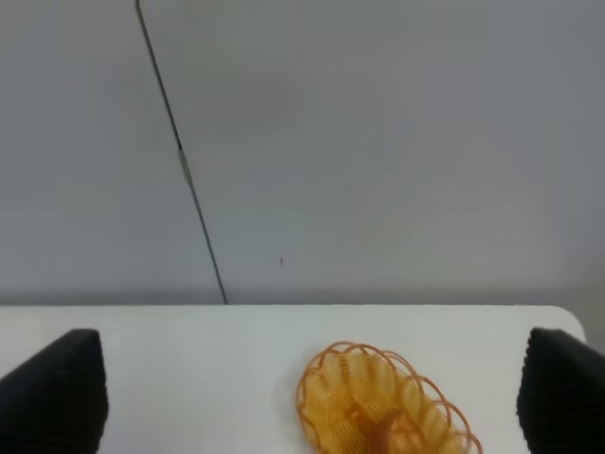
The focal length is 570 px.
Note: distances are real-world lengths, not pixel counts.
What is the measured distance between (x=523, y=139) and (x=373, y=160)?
12.1cm

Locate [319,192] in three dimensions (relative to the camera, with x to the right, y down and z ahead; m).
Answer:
(0.013, -0.033, 0.534)

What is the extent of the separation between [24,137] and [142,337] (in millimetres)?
262

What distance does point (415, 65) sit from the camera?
414 mm

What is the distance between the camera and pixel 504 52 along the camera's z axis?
1.325 feet

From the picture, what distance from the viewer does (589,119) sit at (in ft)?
1.484

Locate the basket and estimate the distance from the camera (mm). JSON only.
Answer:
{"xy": [327, 374], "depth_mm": 554}

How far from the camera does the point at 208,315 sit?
0.664 meters

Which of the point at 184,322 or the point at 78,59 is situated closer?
the point at 78,59

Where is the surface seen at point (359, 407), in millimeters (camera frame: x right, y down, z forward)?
(50, 163, 527)

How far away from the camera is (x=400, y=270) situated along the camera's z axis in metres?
0.638

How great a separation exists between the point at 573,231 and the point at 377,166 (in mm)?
219

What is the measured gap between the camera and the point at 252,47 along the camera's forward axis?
406 millimetres

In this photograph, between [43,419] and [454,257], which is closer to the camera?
[43,419]

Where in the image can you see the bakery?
[378,442]

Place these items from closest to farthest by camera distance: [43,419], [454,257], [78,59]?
1. [43,419]
2. [78,59]
3. [454,257]

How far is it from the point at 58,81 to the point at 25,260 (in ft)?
0.933

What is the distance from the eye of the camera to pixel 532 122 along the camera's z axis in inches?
17.97

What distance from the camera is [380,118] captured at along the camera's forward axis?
1.500 feet
